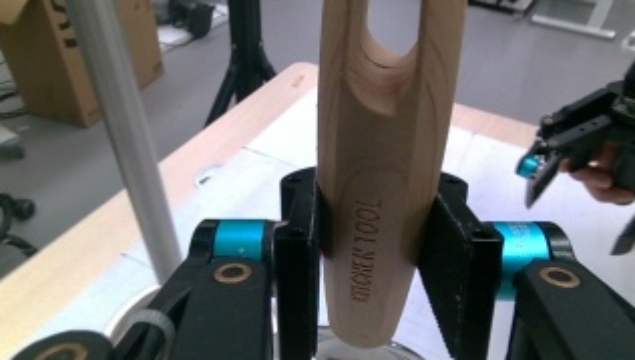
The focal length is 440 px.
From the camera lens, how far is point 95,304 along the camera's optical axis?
14.89 inches

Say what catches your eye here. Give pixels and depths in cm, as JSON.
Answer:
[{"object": "engraved handle", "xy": [382, 141], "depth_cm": 8.0}]

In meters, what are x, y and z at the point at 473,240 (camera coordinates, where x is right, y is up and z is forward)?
(0.027, -0.010, 0.075)

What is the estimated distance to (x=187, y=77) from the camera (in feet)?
6.534

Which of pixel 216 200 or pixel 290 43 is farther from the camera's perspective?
pixel 290 43

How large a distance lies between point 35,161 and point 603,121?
1.660 meters

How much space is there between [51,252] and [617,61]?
9.262 feet

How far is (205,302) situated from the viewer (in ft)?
0.209

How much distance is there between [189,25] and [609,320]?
241.5 cm

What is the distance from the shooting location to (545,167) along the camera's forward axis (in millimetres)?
305

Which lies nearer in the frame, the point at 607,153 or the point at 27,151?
the point at 607,153

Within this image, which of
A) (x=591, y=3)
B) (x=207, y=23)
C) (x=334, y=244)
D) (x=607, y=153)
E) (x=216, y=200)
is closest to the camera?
(x=334, y=244)

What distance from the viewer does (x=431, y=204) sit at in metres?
0.091

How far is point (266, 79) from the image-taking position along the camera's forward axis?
151.2 centimetres

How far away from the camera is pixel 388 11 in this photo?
2.724 meters

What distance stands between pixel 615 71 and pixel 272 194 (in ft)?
8.100

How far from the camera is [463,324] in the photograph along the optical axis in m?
0.081

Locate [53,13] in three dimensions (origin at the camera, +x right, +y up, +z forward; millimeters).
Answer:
(-827, 523, 1379)
